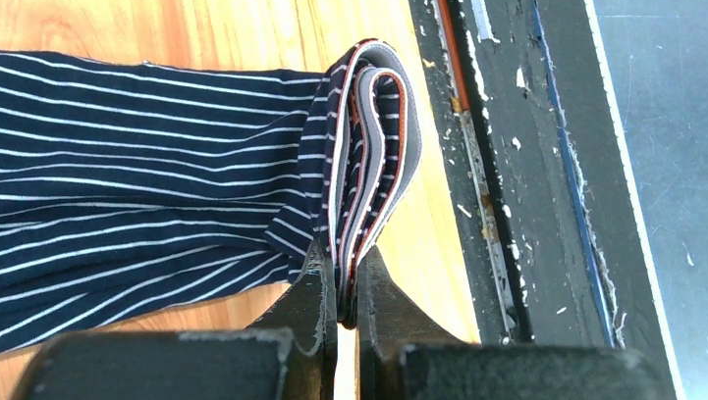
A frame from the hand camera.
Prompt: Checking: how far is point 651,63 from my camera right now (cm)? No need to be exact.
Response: Roughly 33 centimetres

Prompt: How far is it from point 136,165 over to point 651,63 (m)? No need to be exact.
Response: Roughly 0.38 metres

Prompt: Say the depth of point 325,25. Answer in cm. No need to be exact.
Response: Roughly 21 centimetres

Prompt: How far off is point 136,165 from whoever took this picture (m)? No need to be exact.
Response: Roughly 0.15 metres

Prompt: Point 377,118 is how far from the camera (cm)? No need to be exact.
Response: Roughly 12 centimetres

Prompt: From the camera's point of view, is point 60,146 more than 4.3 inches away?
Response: Yes

